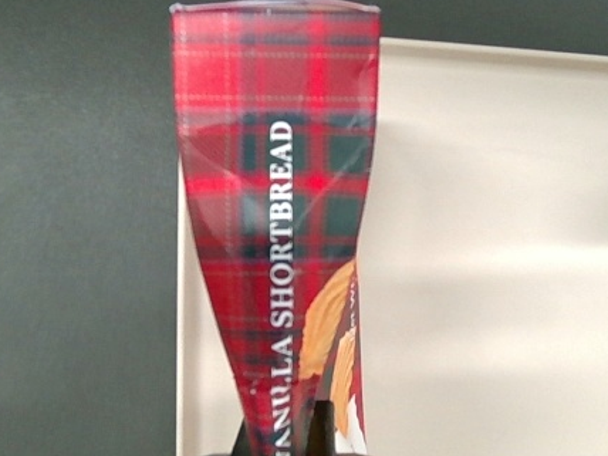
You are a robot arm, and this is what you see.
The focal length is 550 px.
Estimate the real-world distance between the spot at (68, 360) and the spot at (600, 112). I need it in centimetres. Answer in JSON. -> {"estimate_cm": 30.0}
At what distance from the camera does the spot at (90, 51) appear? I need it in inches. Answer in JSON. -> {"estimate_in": 10.3}
